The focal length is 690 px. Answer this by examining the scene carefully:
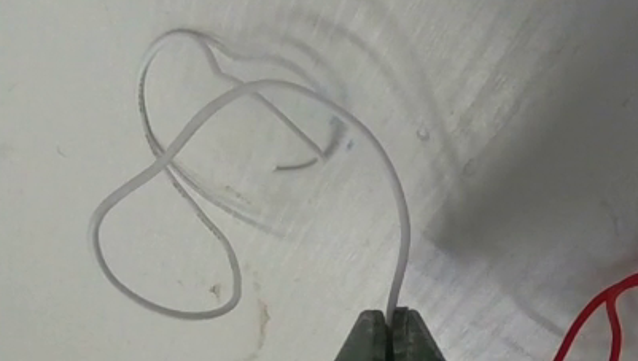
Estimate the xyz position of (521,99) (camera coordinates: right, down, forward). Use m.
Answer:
(0.038, -0.016, 0.128)

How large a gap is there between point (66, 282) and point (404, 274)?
127 mm

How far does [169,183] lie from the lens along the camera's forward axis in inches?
7.34

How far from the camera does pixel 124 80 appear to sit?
17.6cm

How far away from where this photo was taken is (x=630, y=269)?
0.431 feet

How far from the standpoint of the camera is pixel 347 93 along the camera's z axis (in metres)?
0.146

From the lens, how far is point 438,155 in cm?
14.2

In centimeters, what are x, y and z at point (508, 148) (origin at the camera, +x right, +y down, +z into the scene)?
(3.8, -0.7, 13.3)

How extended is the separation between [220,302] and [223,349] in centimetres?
1.8

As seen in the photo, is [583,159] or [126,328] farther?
[126,328]

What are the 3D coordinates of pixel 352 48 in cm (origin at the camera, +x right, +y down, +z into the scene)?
(0.7, -2.7, 14.1)

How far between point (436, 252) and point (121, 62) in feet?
0.293

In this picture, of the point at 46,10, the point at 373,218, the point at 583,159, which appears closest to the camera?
the point at 583,159

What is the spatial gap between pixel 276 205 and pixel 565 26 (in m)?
0.083

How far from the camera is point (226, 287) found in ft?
0.640

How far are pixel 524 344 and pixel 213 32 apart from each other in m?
0.100

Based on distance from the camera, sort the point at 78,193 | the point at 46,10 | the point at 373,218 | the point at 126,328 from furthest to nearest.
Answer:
the point at 126,328
the point at 78,193
the point at 46,10
the point at 373,218

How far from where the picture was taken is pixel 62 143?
0.654 feet

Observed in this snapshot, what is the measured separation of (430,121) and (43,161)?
0.404 ft

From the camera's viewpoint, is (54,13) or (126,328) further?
(126,328)

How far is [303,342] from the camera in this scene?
0.624ft

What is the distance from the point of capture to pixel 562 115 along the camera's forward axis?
0.125 m

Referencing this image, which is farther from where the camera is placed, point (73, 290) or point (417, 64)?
point (73, 290)
